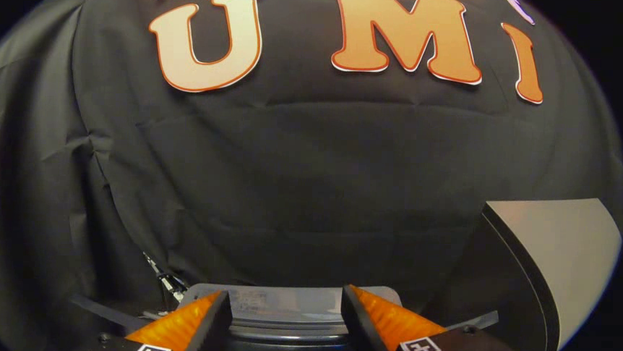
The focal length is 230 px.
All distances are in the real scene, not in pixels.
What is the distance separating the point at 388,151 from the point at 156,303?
1.047m

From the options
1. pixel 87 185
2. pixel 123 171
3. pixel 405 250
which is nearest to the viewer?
pixel 87 185

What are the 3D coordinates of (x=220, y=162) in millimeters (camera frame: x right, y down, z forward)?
(-233, -42, 571)

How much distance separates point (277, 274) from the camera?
737 millimetres

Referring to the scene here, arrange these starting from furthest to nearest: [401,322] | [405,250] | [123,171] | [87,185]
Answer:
1. [405,250]
2. [123,171]
3. [87,185]
4. [401,322]

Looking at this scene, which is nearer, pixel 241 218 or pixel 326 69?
pixel 326 69

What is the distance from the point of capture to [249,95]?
19.25 inches

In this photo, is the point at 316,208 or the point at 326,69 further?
the point at 316,208

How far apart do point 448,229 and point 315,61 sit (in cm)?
65.3

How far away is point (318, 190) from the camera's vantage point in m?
0.590

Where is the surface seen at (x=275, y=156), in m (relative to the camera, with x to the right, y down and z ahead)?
(-0.085, -0.053, 0.556)

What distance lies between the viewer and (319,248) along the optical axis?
2.204 feet

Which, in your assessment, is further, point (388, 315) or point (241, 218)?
point (241, 218)

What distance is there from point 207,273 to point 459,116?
1.029 metres

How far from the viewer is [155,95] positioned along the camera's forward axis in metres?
0.478

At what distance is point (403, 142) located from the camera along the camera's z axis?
52.5 cm

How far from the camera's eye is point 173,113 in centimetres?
50.9

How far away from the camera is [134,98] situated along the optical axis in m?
0.466

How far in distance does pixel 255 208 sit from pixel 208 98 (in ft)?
1.176

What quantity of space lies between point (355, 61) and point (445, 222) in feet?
1.861

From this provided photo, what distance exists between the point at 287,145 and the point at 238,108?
0.154m

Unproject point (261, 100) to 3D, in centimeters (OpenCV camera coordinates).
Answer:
(-10.7, -19.5, 49.4)

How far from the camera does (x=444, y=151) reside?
0.527 meters
